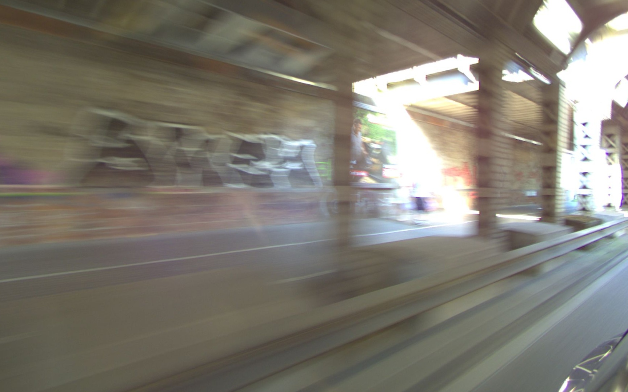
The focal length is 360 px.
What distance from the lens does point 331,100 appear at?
10.7 feet

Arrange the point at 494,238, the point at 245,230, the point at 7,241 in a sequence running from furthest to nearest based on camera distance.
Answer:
the point at 245,230, the point at 7,241, the point at 494,238

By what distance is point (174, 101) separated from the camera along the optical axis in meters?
8.30

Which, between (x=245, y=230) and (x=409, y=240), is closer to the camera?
(x=409, y=240)

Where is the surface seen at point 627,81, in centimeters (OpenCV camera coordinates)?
(880, -311, 1051)

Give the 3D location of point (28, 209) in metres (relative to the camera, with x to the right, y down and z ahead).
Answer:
(-5.24, 0.23, 6.39)

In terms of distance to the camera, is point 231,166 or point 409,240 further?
point 231,166

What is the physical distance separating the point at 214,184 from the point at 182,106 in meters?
1.97

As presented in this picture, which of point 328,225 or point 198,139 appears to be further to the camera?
point 328,225

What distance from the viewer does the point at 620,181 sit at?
12275 mm

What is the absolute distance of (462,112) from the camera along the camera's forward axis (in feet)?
54.6

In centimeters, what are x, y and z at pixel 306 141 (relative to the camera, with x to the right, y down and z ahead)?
(-23, -162, 1110)

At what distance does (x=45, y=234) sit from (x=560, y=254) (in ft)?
30.3

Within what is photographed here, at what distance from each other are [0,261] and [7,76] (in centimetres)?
324

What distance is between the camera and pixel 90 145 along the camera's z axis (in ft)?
23.5

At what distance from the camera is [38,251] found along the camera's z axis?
5953mm

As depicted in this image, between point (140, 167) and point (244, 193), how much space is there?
266cm

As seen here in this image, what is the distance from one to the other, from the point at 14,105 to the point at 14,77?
496 millimetres

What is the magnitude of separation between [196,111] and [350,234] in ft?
15.8

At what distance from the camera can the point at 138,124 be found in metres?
7.78

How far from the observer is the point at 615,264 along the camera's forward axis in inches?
295

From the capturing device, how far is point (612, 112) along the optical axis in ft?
40.5

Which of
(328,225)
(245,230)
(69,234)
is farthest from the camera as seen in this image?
(328,225)
